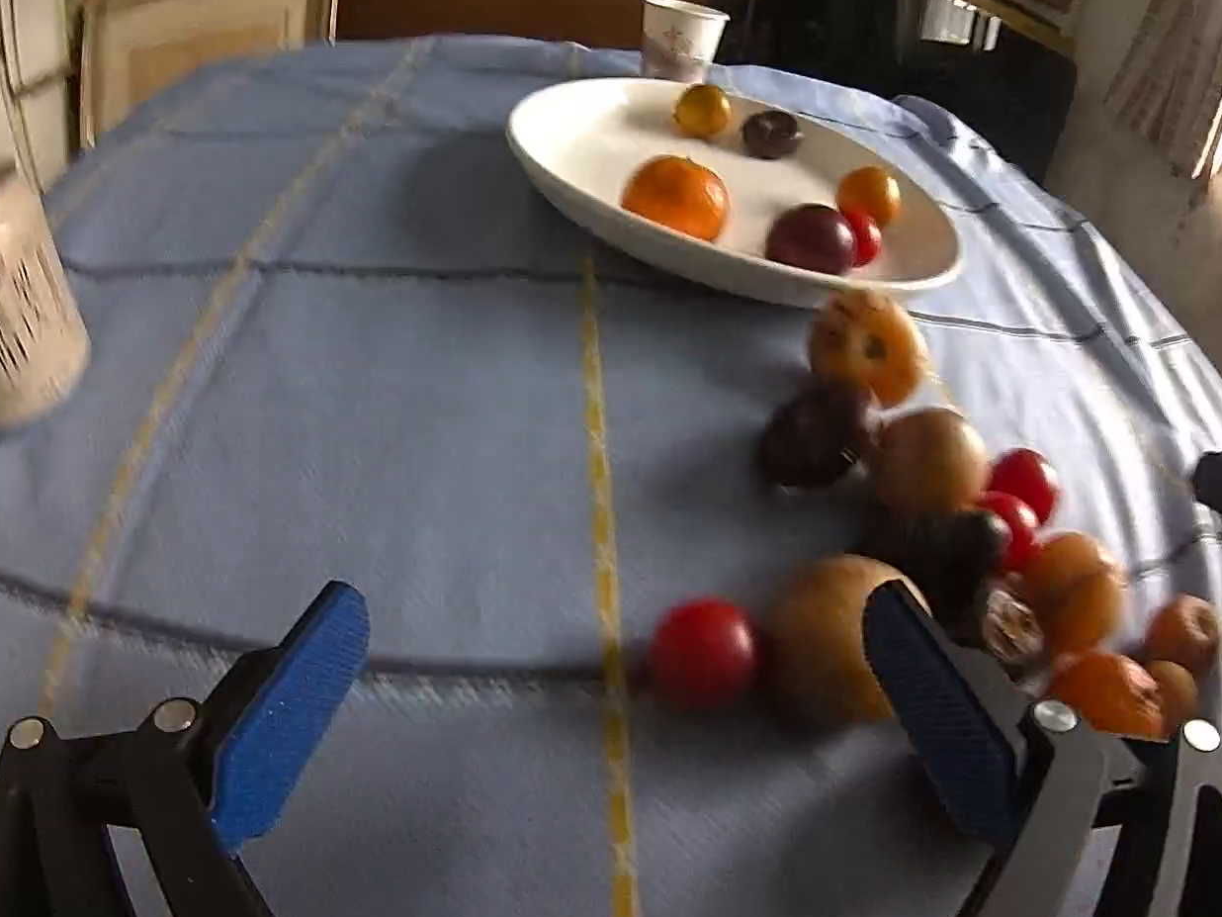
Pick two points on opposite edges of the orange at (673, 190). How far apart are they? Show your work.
Real size: about 4.2 cm
Edges: (633, 175), (727, 212)
Apparent size = sqrt((727 - 633)^2 + (212 - 175)^2) = 101 px
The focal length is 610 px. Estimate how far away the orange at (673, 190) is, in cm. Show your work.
Distance = focal length * real size / apparent size = 610 * 4.2 / 101 = 25.4 cm
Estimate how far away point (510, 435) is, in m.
0.191
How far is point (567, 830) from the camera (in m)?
0.114
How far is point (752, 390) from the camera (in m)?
0.223
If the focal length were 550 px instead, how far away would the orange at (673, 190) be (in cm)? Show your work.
Distance = focal length * real size / apparent size = 550 * 4.2 / 101 = 22.9 cm
